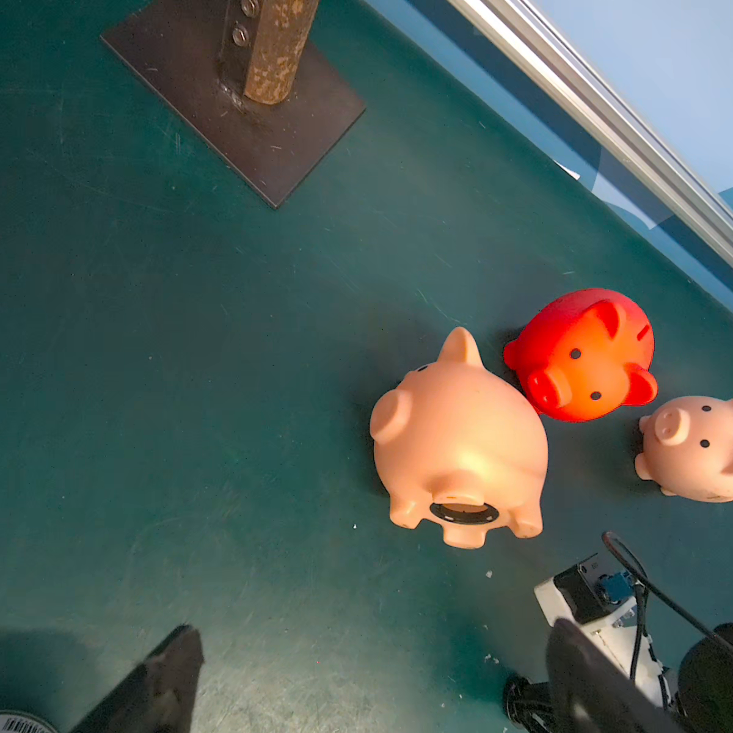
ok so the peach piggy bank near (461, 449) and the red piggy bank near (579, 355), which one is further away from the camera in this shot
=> the red piggy bank
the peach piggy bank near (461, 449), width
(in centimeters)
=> 10.7 centimeters
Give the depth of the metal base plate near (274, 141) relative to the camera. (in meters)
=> 0.311 meters
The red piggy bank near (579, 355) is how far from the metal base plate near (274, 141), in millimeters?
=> 282 millimeters
